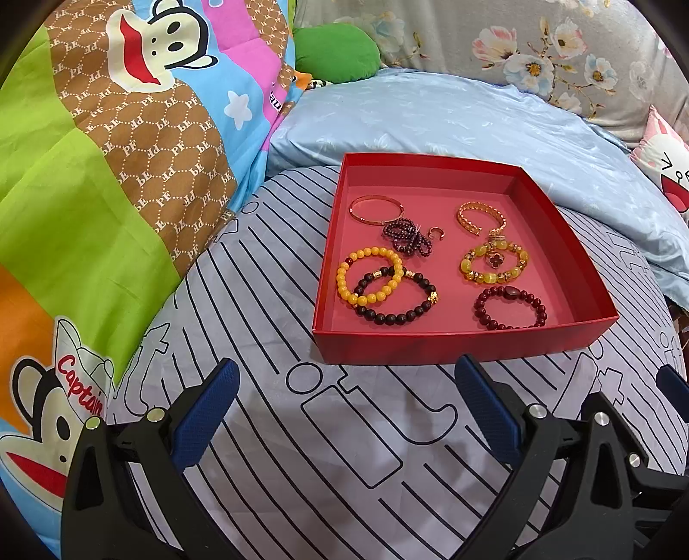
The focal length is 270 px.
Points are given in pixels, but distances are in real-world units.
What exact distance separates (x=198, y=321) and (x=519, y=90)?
4.070 feet

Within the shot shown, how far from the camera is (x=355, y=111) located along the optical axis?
0.435 meters

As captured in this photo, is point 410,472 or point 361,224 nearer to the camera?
point 410,472

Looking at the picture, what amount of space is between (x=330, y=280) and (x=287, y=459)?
0.133 m

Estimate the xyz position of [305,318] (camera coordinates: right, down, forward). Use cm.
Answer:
(-3.2, 3.1, 21.1)

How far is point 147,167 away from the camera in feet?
0.677

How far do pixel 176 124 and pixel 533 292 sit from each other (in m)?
0.420

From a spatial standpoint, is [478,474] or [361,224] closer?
[478,474]

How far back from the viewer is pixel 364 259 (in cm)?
24.5

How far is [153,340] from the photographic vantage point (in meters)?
0.199

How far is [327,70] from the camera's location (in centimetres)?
66.0

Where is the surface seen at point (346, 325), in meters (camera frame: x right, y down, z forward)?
(0.001, 0.035, 0.202)

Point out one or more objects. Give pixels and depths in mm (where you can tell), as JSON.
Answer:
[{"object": "pale blue pillow", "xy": [452, 116], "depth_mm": 433}, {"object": "open woven gold cuff", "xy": [480, 217], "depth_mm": 277}, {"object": "little open gold ring", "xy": [436, 234]}, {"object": "yellow bead bracelet", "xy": [370, 275]}, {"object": "thin rose-gold bangle", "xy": [376, 209]}, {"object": "translucent yellow stone bracelet", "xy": [495, 262]}]

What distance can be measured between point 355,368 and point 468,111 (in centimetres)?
59.8

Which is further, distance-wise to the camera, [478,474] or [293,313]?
[293,313]

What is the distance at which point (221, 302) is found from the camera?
0.224 metres

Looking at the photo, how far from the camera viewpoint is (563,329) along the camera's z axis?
0.131 meters

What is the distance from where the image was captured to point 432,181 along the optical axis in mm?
310
